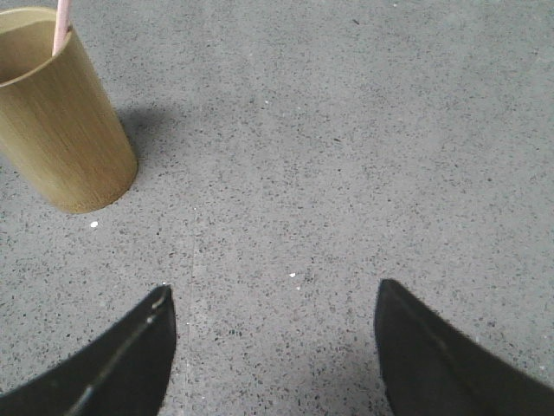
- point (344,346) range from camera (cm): 27.3
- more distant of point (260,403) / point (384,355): point (260,403)
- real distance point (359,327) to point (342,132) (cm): 17.4
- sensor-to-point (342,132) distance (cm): 37.8
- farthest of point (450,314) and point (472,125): point (472,125)
